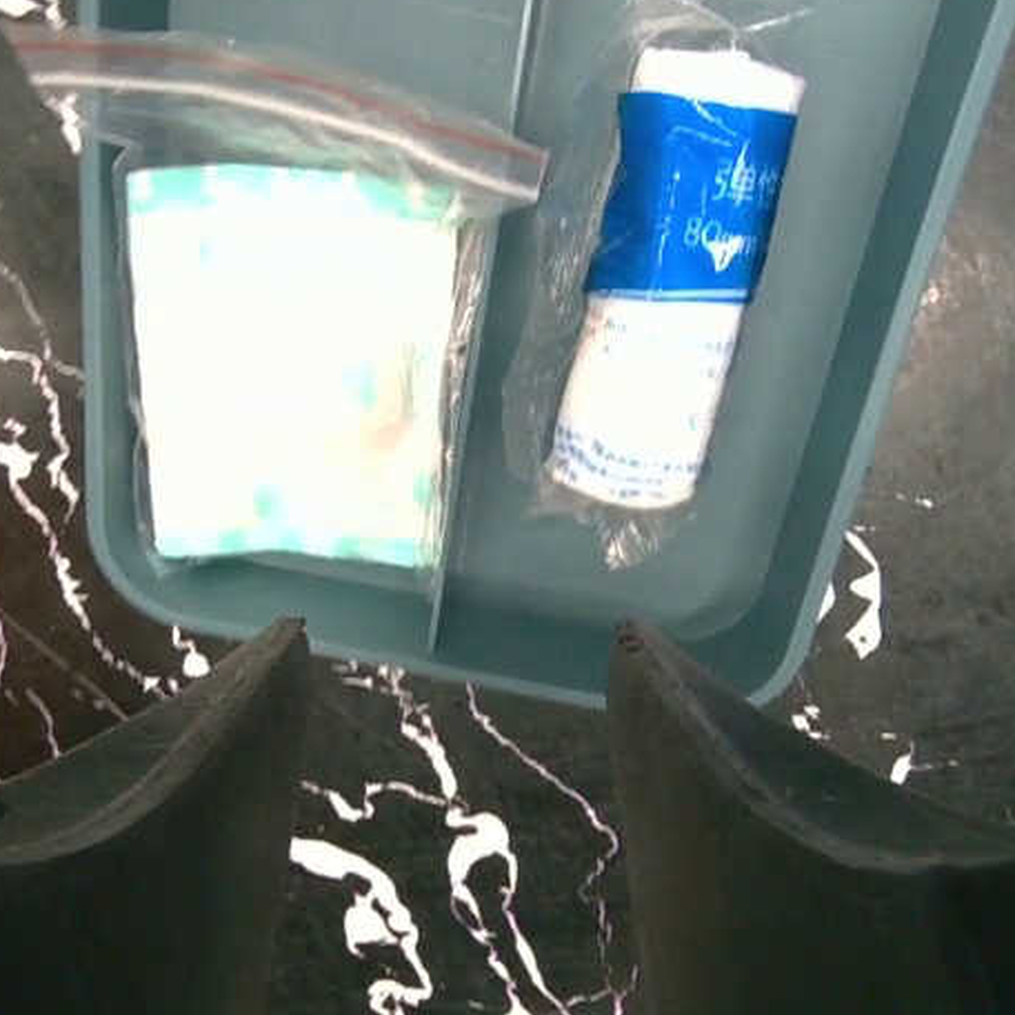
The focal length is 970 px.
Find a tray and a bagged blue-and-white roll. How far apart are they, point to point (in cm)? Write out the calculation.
Tray: pixel (483, 36), depth ≈ 18.6 cm
Bagged blue-and-white roll: pixel (711, 103), depth ≈ 15.9 cm
Difference in the image plane ≈ 4.5 cm
Depth difference = 18.6 - 15.9 = 2.7 cm
Straight-line distance = √(difference in the image plane² + depth difference²) = √(4.5² + 2.7²) = 5.2 cm
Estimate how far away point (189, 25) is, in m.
0.192
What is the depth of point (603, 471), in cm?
19.4
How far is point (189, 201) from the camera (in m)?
0.188
